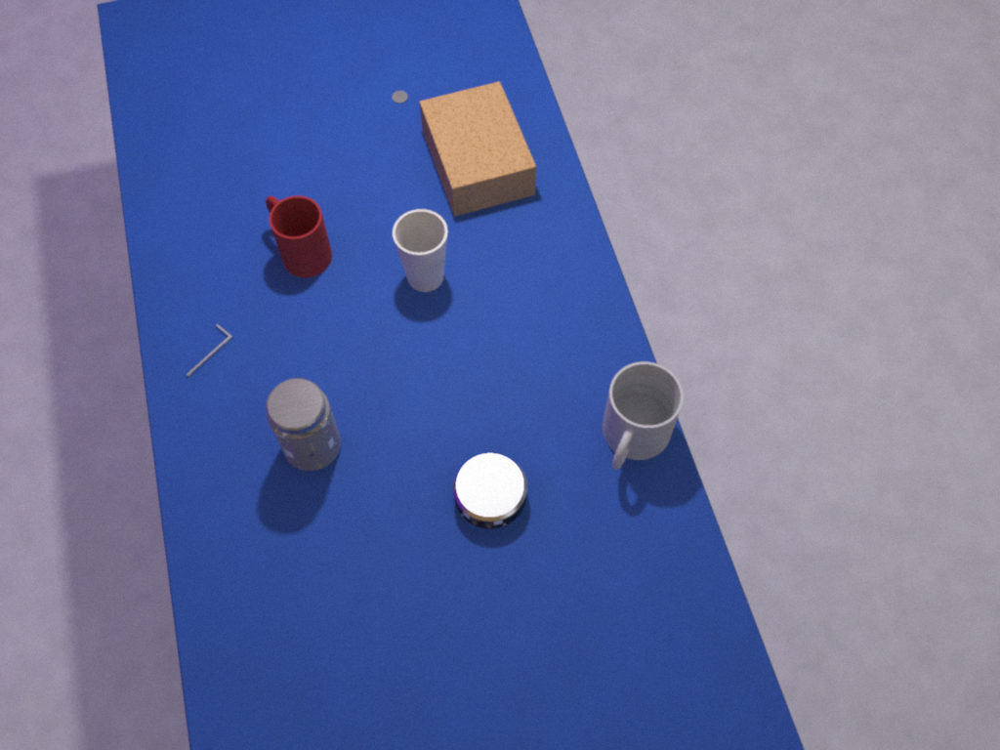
Not the pixel distance, the real one: how far is the spot at pixel (404, 97) from the mug at (298, 222)? (in centimetres) Tell me briefly.
Approximately 28 cm.

Which one is more in the foreground, the can at (489, 490) or the spot at pixel (404, 97)? Answer in a sentence.
The can at (489, 490) is in front.

Tell me the distance between the camera and the spot at pixel (318, 450). (in centimetres) Tell me briefly.
Approximately 118 cm.

I'd like the distance from the camera to the mug at (298, 222). (in centimetres) Tell me briefly.
Looks like 135 cm.

What's the difference between how far the spot at pixel (54, 31) is and how far the spot at pixel (292, 419) is from the camera? (in centimetres) Tell me briefly.
Just about 133 cm.

camera to the cup at (421, 238) distance pls
(in centimetres) Tell me briefly.
Estimated at 132 cm.

How much distance lies between the can at (489, 490) and the cup at (421, 238), point to point? (in centimetres) Tell me briefly.
Around 35 cm, point to point.

